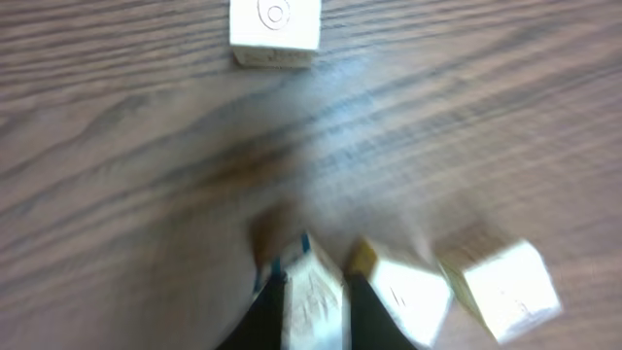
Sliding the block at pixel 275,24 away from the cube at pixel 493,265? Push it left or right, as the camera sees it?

left

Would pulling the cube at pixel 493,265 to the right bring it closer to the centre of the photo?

no

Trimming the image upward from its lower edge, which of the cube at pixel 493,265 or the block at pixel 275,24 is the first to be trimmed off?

the cube

